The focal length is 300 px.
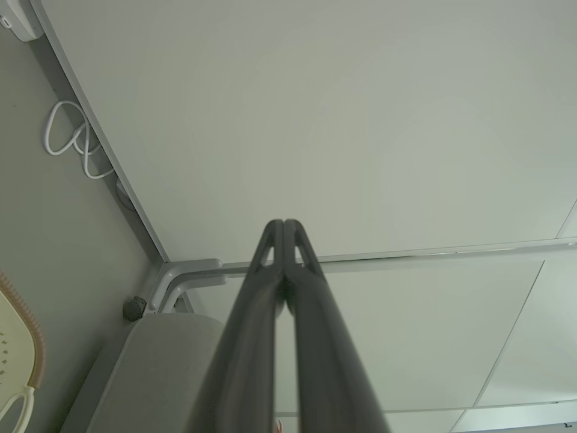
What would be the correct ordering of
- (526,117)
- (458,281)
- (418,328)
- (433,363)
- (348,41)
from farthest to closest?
1. (433,363)
2. (418,328)
3. (458,281)
4. (526,117)
5. (348,41)

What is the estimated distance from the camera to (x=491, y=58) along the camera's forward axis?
0.555m

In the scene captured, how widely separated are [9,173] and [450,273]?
1130mm

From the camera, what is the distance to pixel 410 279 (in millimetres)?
937

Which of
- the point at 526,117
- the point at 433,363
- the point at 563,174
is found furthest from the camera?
the point at 433,363

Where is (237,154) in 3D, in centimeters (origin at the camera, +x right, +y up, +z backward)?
(-11.9, 14.6, -68.6)

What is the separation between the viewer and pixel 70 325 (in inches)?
24.44

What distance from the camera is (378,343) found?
1.154m

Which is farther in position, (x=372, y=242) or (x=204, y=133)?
(x=372, y=242)

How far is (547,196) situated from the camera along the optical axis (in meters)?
0.748

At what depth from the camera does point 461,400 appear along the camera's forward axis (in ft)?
4.752

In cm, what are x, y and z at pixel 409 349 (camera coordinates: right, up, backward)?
(48.4, -53.1, -117.4)

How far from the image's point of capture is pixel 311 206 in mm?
775

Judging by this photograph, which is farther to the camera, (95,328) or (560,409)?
(560,409)

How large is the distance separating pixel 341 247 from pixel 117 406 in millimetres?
630

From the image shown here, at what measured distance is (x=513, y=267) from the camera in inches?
35.28

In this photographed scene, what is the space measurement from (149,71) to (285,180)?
1.211 ft

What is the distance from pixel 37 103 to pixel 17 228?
26.8 centimetres

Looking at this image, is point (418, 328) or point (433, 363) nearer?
point (418, 328)

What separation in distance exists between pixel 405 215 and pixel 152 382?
70.2 cm

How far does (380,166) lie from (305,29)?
1.127ft

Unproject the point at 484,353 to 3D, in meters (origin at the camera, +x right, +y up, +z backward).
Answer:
(0.807, -0.565, -1.190)

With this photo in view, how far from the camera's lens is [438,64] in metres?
0.565
